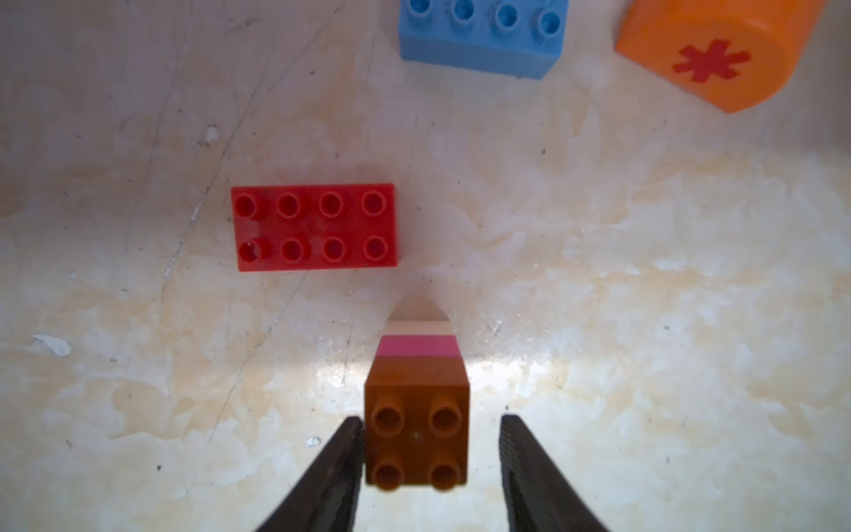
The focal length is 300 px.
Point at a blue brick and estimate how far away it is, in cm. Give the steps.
Position in the image: (492, 36)
Opposite edges: (399, 39), (563, 39)
Apparent size = 563 − 399 = 164 px
True size ≈ 6.3 cm
Distance from the camera = focal length × true size / apparent size = 300 × 6.3 / 164 = 11.5 cm
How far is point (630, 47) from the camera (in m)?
0.129
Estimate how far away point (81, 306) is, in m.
0.137
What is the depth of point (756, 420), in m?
0.158
